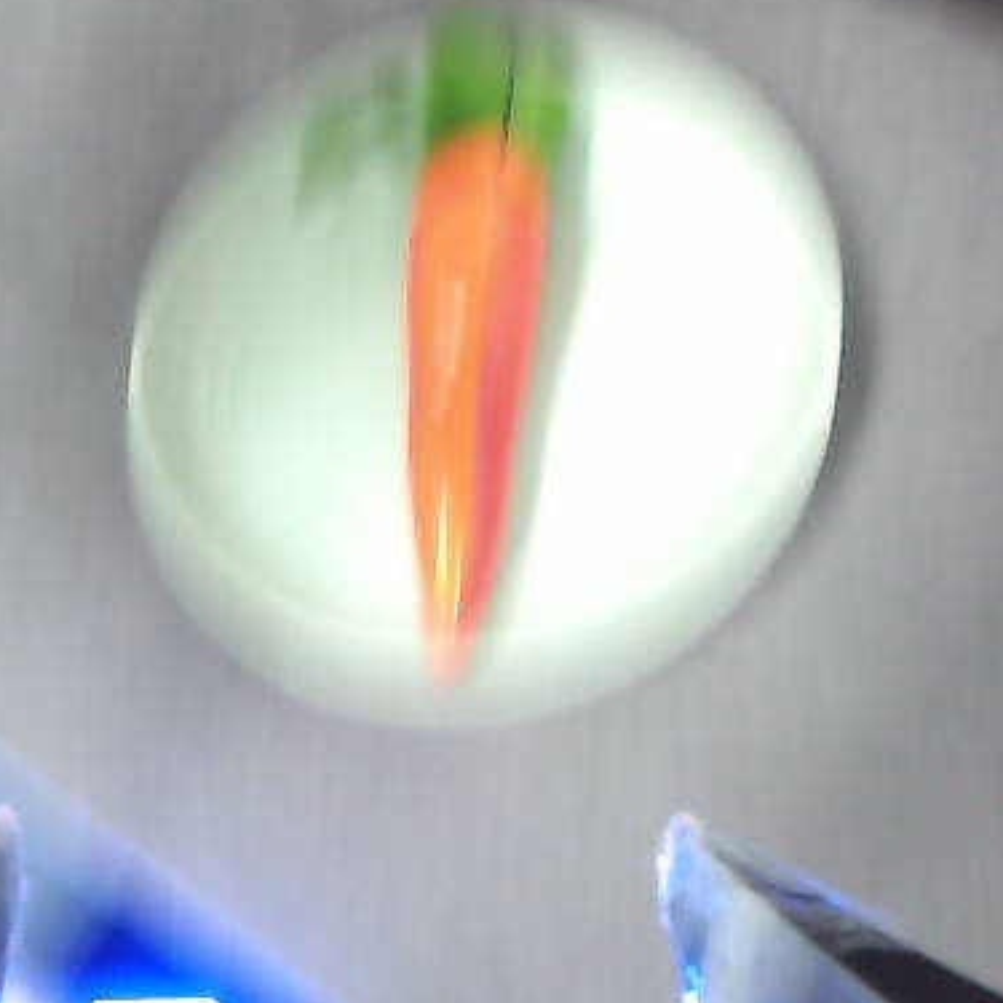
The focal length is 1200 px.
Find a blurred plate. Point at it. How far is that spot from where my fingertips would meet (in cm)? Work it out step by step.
Where the fingertips would meet: at (346, 852), depth ≈ 13.4 cm
Blurred plate: at (648, 464), depth ≈ 33.6 cm
Ahead = object depth - fingertip depth = 33.6 - 13.4 = 20.2 cm
Right of the fingertips ≈ 8.4 cm
Down from the fingertips ≈ -6.9 cm
Distance = √(ahead² + right² + down²) = √(20.2² + 8.4² + (-6.9)²) = 22.9 cm
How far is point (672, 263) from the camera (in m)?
0.345
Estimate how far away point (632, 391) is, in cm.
34.1
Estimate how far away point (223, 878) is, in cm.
34.8
